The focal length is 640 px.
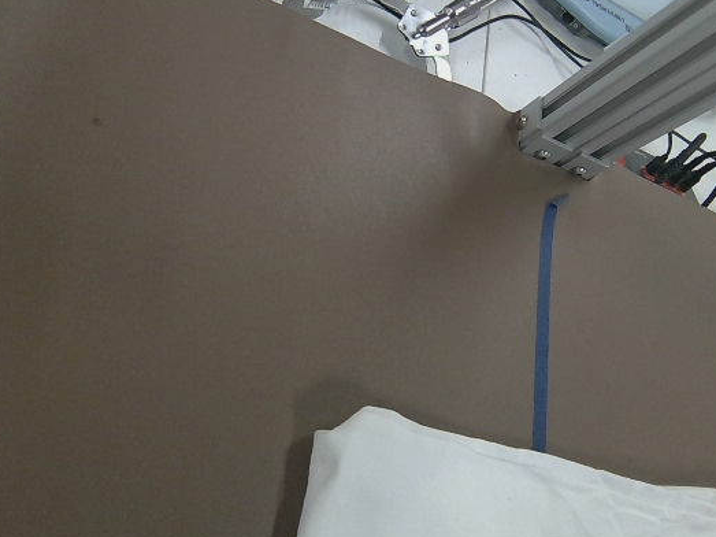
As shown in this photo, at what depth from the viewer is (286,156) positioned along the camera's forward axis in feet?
1.143

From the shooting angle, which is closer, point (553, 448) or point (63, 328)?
point (63, 328)

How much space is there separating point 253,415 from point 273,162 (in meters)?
0.133

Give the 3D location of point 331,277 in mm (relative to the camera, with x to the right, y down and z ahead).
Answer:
(-14, 5, 339)

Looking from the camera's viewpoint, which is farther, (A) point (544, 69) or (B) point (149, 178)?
(A) point (544, 69)

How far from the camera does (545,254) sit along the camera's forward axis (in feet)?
1.353

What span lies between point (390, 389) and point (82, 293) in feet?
0.513

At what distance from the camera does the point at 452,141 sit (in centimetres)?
40.4

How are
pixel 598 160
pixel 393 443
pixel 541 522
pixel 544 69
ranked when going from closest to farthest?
pixel 393 443
pixel 541 522
pixel 598 160
pixel 544 69

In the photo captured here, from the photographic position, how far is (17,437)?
258 mm

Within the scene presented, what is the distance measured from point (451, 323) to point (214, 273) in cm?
13.7

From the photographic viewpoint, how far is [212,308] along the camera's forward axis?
1.008 feet

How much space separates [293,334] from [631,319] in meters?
0.246

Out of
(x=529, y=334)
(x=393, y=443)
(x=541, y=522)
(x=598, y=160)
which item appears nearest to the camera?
(x=393, y=443)

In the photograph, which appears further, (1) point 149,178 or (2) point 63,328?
(1) point 149,178

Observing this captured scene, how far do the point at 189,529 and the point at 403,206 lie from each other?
202mm

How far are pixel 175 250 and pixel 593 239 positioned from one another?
0.282m

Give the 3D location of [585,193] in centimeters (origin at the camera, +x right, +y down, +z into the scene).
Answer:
(16.2, -5.3, 44.5)

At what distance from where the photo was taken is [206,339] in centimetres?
30.2

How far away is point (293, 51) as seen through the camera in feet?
1.215

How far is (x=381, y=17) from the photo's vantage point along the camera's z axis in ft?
1.802

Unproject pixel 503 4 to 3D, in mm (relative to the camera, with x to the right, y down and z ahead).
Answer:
(145, -263, 623)

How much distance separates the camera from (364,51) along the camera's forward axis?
0.394 metres
